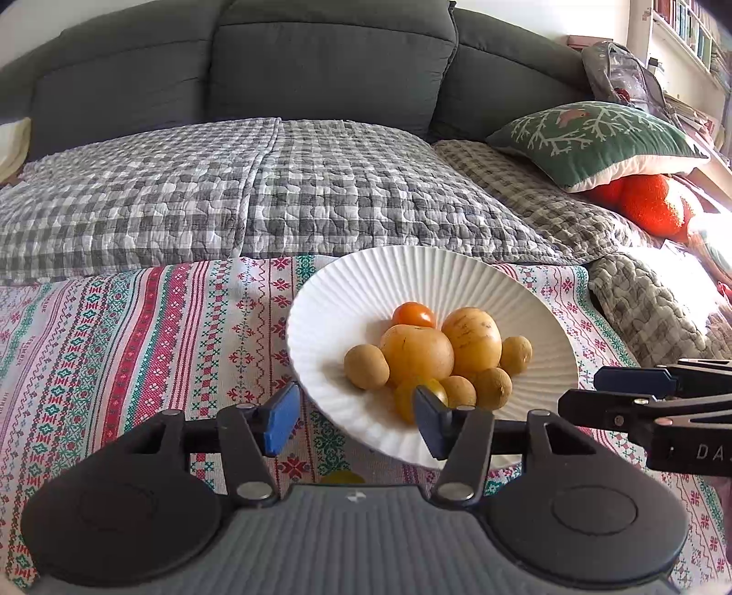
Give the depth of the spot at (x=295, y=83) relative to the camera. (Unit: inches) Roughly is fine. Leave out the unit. 25
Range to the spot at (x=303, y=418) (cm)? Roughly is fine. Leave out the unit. 21
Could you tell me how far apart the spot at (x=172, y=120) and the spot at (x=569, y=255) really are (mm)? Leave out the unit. 844
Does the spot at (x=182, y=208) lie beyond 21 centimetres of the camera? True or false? True.
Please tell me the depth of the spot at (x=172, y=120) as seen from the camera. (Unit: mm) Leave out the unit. 628
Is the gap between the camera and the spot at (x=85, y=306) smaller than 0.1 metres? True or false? False.
